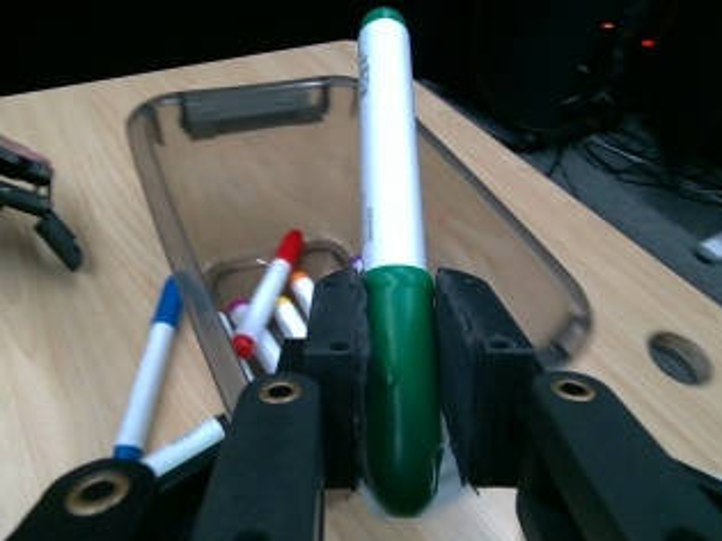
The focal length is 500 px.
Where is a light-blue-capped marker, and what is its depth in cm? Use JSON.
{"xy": [143, 400], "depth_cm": 28.2}
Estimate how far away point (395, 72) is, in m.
0.169
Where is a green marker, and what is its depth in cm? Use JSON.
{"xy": [402, 429], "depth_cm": 8.7}
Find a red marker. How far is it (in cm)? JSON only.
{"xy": [250, 326], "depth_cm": 31.3}
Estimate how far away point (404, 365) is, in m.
0.091
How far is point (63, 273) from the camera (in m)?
0.350
